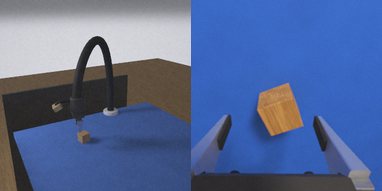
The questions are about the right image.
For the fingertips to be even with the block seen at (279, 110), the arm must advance 0.04 metres.
